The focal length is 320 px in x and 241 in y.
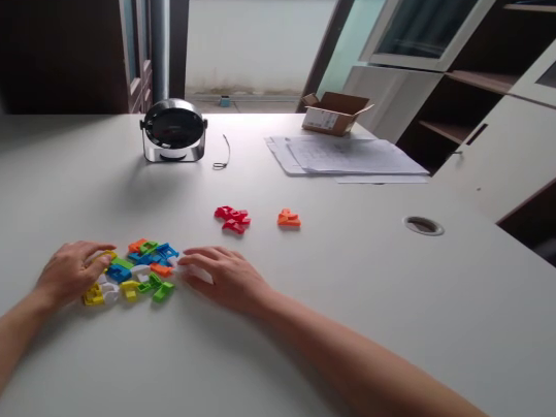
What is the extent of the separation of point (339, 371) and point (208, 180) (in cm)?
51.9

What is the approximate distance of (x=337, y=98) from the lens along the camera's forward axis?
3.257 ft

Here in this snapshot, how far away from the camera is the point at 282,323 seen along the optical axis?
1.321ft

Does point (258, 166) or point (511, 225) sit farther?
point (511, 225)

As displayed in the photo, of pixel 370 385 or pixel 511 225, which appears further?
pixel 511 225

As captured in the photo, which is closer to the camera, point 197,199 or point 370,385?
point 370,385

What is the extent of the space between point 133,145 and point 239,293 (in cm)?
61.5

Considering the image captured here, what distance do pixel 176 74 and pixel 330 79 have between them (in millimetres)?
1052

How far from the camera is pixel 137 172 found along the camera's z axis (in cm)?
69.0

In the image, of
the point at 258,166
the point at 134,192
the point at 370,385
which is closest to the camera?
the point at 370,385

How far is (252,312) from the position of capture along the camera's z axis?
415mm

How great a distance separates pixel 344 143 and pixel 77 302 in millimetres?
864

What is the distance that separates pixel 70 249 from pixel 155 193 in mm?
269

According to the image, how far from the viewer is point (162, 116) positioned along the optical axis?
0.682m

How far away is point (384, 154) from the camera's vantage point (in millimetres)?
971

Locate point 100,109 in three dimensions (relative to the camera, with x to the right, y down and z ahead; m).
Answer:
(-0.574, -0.443, 0.943)

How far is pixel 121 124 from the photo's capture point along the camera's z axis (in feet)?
2.986

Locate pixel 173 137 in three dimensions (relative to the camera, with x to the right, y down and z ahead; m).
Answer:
(-0.212, -0.199, 0.643)

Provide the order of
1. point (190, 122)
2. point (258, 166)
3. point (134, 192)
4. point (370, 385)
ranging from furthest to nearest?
1. point (258, 166)
2. point (190, 122)
3. point (134, 192)
4. point (370, 385)

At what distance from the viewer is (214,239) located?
1.860 ft

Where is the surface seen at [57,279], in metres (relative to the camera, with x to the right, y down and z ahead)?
(-0.288, 0.129, 0.368)

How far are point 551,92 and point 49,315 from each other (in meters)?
1.981

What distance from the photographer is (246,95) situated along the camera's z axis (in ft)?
9.983
